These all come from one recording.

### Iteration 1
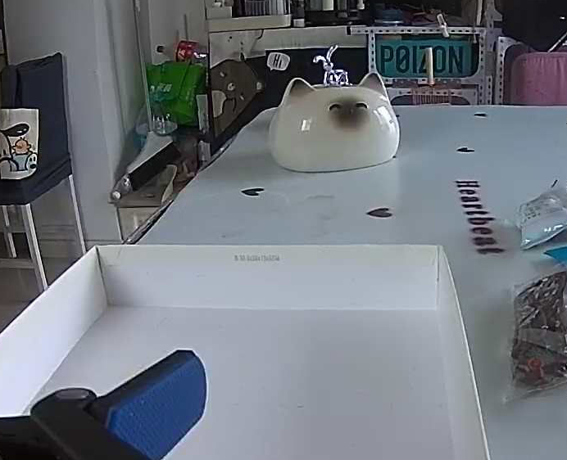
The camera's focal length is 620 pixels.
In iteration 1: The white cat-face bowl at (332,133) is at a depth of 76.9 centimeters.
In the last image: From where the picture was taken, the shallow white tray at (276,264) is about 44.4 centimeters away.

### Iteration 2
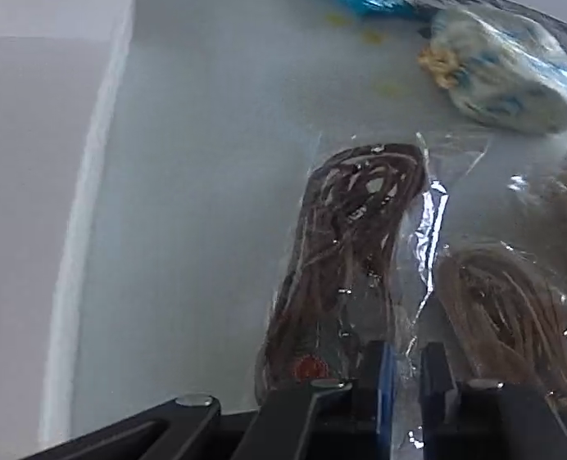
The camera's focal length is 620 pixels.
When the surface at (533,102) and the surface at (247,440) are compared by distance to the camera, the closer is the surface at (247,440).
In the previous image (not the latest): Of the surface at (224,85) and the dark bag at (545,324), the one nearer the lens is the dark bag at (545,324).

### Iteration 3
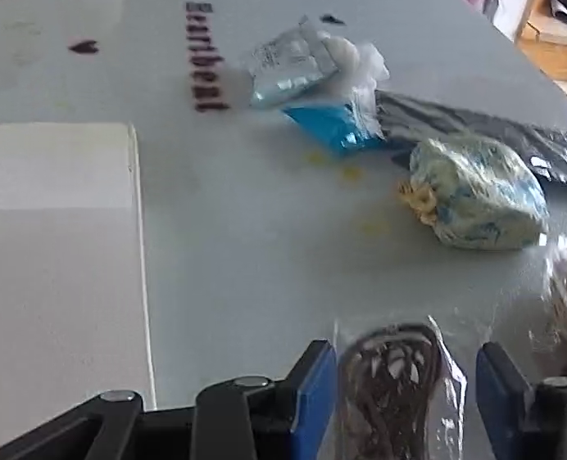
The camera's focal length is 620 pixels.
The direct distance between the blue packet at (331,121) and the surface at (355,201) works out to 6.8 centimeters.
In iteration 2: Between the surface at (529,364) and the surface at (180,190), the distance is 14.3 centimeters.
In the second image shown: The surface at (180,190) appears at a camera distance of 23.8 centimeters.
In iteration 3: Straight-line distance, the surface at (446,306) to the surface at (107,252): 17.4 centimeters.
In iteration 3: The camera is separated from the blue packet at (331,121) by 40.0 centimeters.
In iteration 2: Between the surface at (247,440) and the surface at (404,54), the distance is 29.1 centimeters.
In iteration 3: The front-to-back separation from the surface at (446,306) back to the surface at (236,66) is 17.8 centimeters.
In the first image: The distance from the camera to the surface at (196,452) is 31.0 centimeters.
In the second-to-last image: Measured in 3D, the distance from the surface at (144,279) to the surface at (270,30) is 17.9 centimeters.
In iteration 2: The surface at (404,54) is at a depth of 33.4 centimeters.
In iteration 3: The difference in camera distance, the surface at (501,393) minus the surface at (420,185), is -22.4 centimeters.
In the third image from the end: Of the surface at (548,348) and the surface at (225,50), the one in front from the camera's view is the surface at (548,348).
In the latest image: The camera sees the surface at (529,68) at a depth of 57.5 centimeters.
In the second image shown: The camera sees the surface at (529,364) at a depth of 16.7 centimeters.
